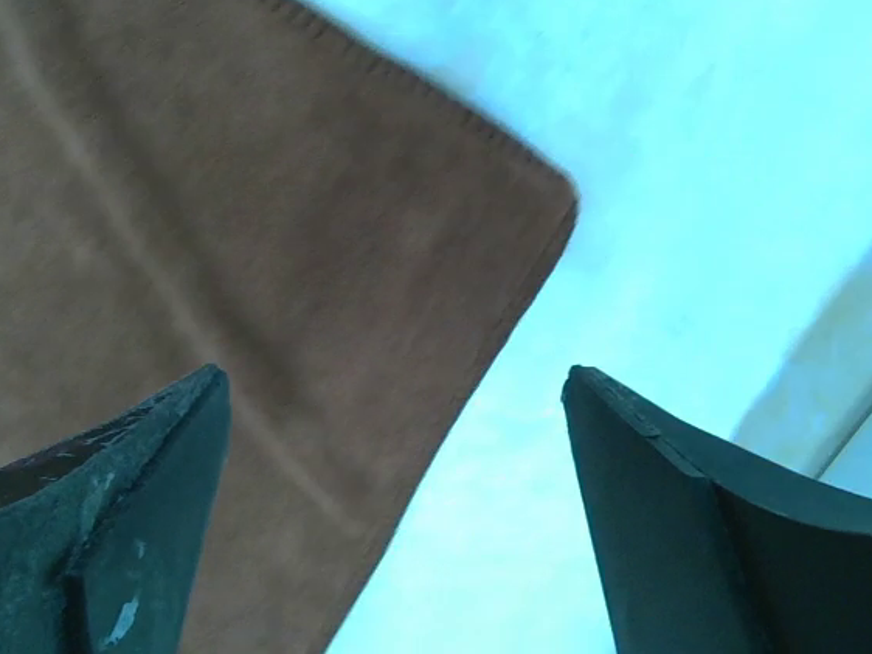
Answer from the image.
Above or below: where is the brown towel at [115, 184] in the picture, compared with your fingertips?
above
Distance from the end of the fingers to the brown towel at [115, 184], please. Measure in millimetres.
about 119 mm
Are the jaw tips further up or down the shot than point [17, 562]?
up
